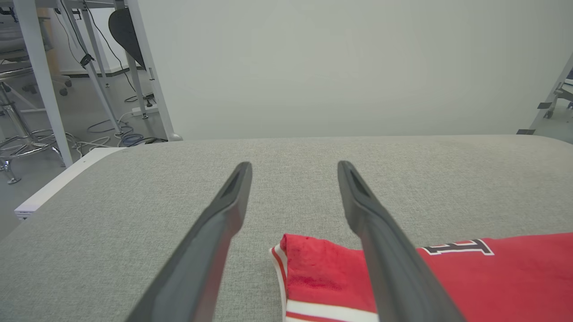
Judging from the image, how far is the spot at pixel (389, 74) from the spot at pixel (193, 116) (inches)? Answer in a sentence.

Measured in 3D, the distance from the spot at pixel (389, 74) to the spot at pixel (193, 116) is 23.7 in.

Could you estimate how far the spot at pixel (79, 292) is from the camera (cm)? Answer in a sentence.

The spot at pixel (79, 292) appears at a camera distance of 19.5 cm.

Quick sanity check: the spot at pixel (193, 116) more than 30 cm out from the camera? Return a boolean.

true

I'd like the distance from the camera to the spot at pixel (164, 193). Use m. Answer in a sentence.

The spot at pixel (164, 193) has a depth from the camera of 0.308 m.

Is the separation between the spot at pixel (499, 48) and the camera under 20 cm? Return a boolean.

false

